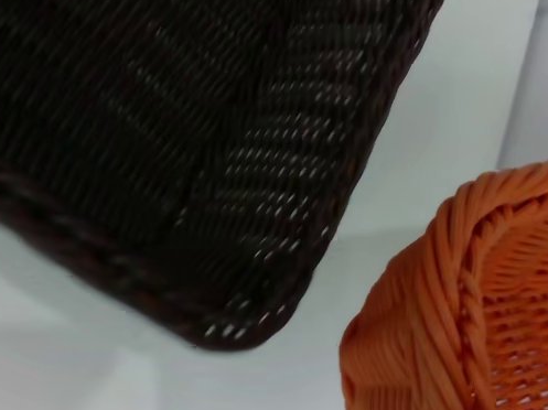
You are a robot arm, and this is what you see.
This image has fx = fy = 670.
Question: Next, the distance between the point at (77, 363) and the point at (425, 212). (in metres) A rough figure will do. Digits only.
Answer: 0.28

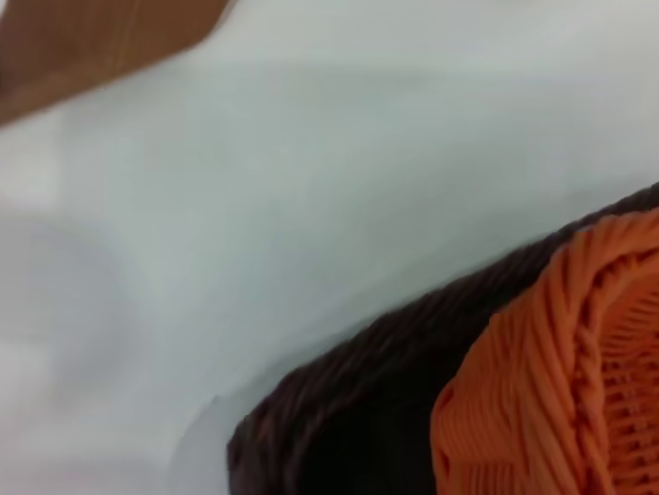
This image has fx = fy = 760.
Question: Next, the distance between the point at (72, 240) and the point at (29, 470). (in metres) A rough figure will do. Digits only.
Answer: 0.08

